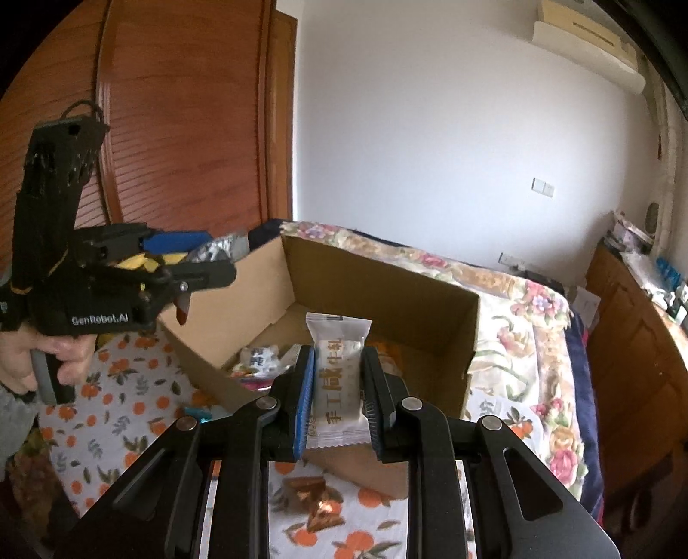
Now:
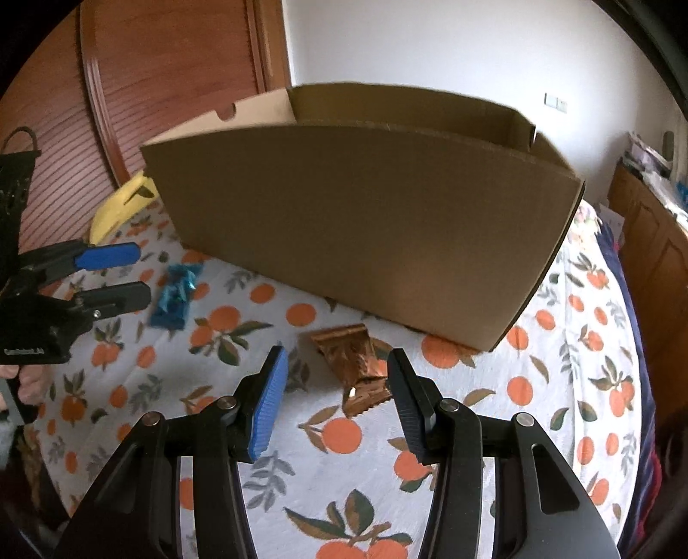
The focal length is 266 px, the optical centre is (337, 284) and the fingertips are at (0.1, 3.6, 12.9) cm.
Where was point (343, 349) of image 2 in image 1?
[309, 494]
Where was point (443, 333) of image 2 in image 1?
[373, 486]
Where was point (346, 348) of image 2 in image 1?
[311, 493]
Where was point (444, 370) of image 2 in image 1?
[370, 508]
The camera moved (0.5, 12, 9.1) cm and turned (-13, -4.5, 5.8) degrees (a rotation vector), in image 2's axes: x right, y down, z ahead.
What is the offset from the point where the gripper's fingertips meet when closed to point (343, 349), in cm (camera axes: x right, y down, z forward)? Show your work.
Match in image 1: (309, 494)
Lens distortion: too large to triangulate
Depth ~ 15.4 cm
Right of the camera = (x - centre x) * depth / focal length = (343 - 337) * 15.4 / 266 = 0.3 cm
Down from the camera = (y - centre y) * depth / focal length = (349 - 284) * 15.4 / 266 = 3.8 cm
Offset = (right, down, depth) - fingertips = (0.3, 3.8, 15.4) - (0.1, 3.6, 12.9) = (0.2, 0.2, 2.5) cm
Is that point where the fingertips would close? no
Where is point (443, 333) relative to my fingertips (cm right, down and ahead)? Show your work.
Match in image 1: (373, 486)
Lens distortion: too large to triangulate
Depth ~ 15.4 cm
Right of the camera ~ 6.6 cm
Down from the camera ~ 3.1 cm
Offset = (right, down, depth) - fingertips = (6.6, 3.1, 15.4) - (0.1, 3.6, 12.9) = (6.5, -0.5, 2.5) cm
Is that point where the fingertips would close? no
